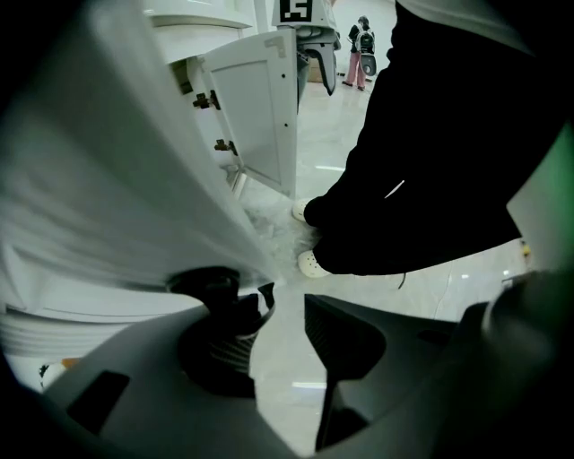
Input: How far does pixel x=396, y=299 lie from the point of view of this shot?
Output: 51.5 cm.
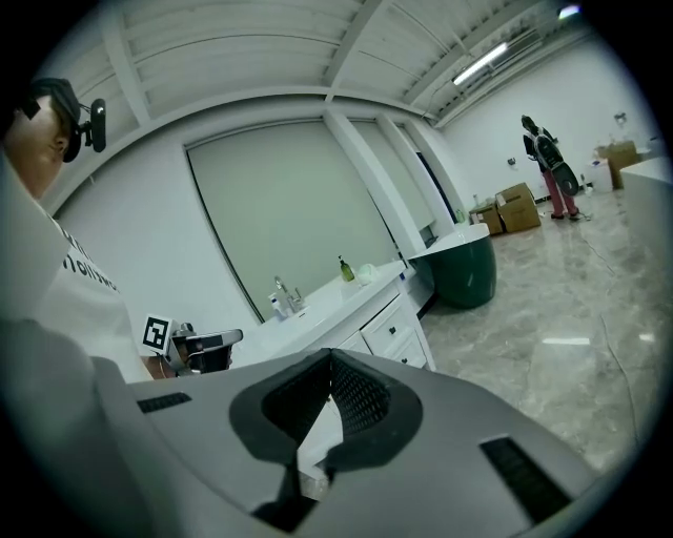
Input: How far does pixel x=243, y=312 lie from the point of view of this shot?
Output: 90.1 cm.
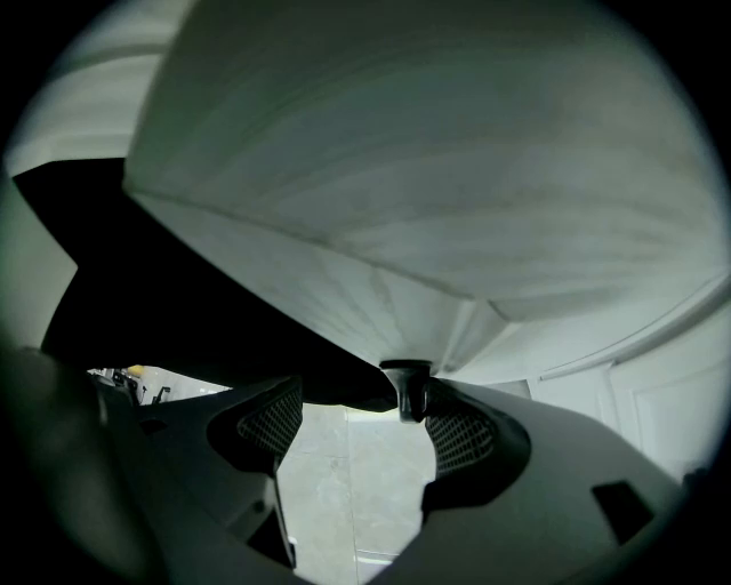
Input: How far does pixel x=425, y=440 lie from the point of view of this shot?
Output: 43.6 cm.
